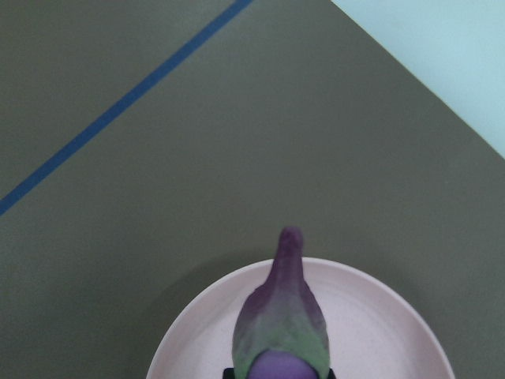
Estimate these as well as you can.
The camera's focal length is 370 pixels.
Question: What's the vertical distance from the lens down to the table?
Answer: It's 10.9 in up.

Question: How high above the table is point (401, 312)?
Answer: It's 0.7 in up.

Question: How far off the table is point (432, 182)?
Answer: Its height is 0.0 in.

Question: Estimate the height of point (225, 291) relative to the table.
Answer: It's 0.9 in up.

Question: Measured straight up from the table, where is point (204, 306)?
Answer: It's 0.9 in up.

